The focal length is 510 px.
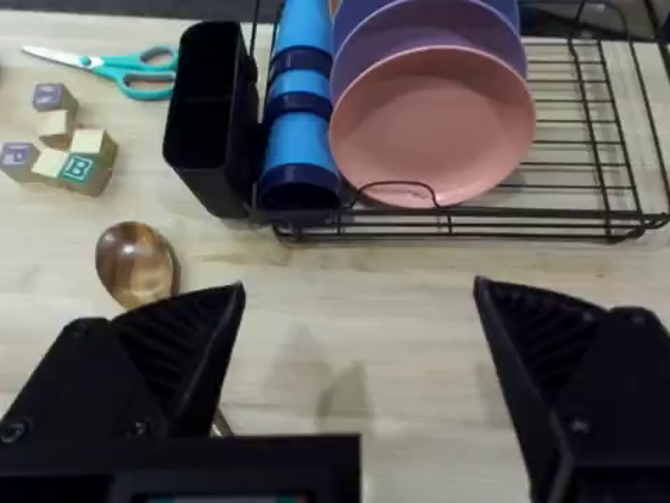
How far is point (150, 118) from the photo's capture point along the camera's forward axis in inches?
23.12

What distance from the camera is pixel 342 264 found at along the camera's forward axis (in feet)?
1.68

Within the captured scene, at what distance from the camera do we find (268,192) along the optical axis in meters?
0.46

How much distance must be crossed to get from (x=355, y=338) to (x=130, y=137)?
338 mm

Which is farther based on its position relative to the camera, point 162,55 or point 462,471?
point 162,55

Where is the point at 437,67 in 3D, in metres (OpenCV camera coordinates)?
(0.082, -0.146, 0.401)

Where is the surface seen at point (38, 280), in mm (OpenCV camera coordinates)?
(-294, 28, 517)

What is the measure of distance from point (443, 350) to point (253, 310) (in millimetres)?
184

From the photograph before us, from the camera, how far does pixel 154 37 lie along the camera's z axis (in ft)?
2.08

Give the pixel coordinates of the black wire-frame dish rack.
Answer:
(626,210)

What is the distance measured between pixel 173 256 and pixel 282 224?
116 mm

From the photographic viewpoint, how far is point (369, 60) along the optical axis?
453 millimetres

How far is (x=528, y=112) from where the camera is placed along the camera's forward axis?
0.42 meters

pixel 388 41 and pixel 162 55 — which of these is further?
pixel 162 55

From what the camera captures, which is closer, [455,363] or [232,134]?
[232,134]

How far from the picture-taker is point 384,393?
1.522 ft

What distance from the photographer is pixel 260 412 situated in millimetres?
462

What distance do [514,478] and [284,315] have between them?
25.0 centimetres
